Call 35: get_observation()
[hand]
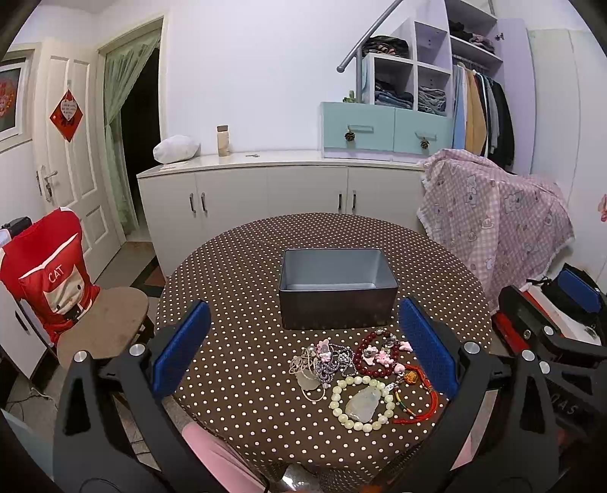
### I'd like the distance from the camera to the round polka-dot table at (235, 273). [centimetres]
39.4 cm

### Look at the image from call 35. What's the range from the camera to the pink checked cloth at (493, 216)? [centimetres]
64.9 cm

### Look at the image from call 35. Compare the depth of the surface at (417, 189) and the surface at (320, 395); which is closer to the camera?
The surface at (320, 395)

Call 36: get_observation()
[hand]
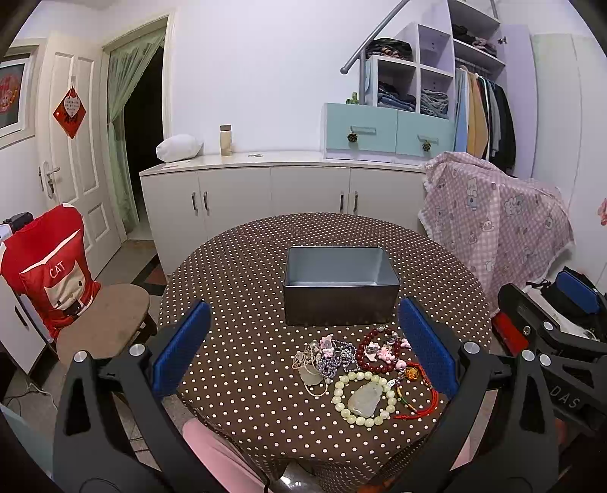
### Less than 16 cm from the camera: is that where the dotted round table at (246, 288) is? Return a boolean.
False

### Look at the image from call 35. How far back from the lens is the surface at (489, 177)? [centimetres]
67.2 cm

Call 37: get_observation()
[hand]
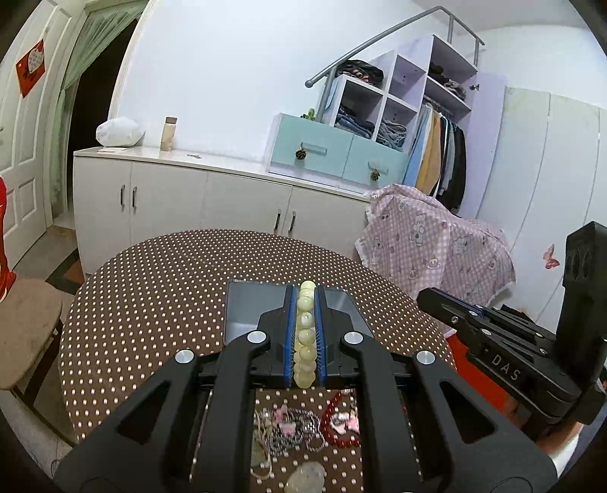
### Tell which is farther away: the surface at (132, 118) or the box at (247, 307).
The surface at (132, 118)

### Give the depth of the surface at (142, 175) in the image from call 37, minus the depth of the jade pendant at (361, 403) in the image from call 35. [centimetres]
64.2 cm

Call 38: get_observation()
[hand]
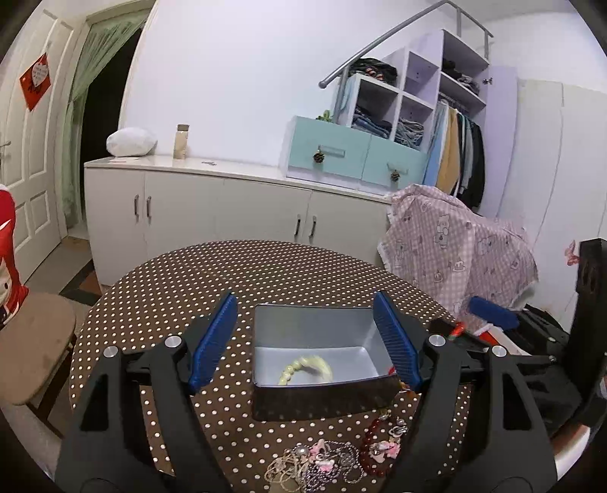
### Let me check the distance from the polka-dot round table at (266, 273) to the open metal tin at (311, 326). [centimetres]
17.6 cm

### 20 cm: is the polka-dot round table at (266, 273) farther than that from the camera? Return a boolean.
True

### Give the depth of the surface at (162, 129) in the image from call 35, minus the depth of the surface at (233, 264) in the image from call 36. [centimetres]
94.1 cm

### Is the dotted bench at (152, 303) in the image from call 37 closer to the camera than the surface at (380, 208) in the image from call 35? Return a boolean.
True

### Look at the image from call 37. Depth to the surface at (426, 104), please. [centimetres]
115.4 cm

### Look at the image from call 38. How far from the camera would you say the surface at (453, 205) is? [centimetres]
99.0 cm

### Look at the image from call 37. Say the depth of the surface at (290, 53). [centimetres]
112.2 cm

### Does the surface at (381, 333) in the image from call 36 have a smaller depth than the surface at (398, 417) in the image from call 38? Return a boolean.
False

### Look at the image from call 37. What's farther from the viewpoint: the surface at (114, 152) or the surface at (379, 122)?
The surface at (379, 122)

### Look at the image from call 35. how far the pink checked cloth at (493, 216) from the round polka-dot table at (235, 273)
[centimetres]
85.9 cm

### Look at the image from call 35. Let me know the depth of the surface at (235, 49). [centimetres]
112.2 cm

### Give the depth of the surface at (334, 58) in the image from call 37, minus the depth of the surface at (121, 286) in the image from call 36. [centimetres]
47.0 cm

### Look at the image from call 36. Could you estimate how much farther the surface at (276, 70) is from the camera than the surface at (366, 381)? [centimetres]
99.8 cm

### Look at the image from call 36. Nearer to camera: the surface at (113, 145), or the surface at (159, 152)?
The surface at (159, 152)

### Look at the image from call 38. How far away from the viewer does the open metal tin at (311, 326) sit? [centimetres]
23.5 cm

